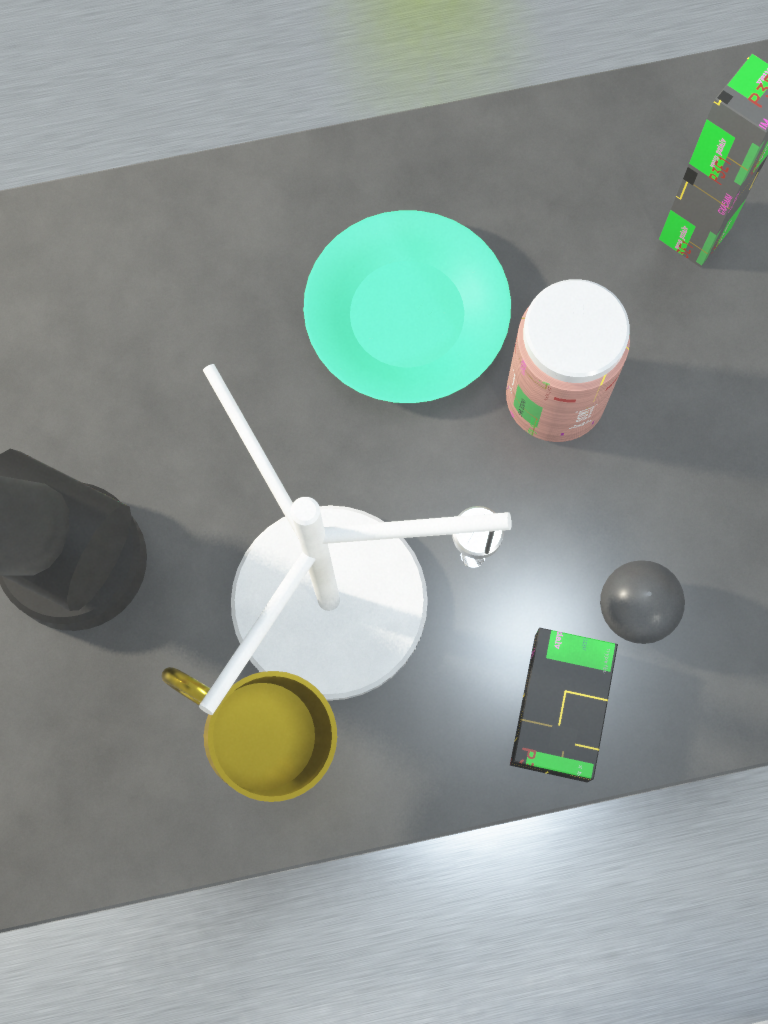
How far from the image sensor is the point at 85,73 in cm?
192.4

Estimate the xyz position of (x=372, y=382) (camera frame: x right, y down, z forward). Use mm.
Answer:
(-8, -93, 1013)

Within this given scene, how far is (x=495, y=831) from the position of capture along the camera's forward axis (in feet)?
5.447

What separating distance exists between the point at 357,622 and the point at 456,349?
21.6 centimetres

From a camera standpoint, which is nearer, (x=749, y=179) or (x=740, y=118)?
(x=740, y=118)

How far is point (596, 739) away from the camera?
3.042 feet

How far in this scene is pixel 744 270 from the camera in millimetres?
1048

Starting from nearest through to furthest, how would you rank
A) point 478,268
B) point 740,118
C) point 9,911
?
point 740,118 < point 9,911 < point 478,268

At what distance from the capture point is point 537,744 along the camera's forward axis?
3.041 feet

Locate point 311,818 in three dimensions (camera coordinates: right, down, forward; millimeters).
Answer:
(-49, 207, 951)

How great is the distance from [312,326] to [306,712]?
0.292 meters

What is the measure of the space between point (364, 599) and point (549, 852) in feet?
2.583

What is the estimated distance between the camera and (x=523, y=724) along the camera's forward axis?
3.052ft

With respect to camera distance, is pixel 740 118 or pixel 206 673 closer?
pixel 740 118

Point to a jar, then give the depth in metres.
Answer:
[567,359], 0.889 metres

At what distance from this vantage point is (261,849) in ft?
3.105

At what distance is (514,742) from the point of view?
95.6cm

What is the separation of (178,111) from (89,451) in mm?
1021
